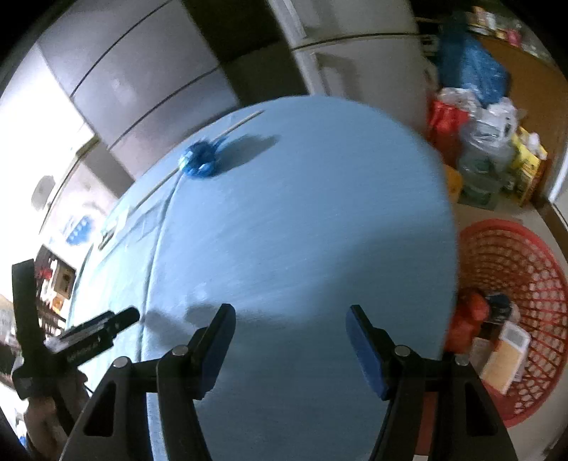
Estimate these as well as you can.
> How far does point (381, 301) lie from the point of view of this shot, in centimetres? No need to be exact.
Roughly 15 centimetres
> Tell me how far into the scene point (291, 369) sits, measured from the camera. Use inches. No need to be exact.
Roughly 6 inches
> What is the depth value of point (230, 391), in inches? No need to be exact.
Roughly 6 inches
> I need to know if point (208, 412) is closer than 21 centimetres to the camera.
Yes
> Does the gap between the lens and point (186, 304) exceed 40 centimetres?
No
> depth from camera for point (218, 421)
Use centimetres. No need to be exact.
Roughly 13 centimetres
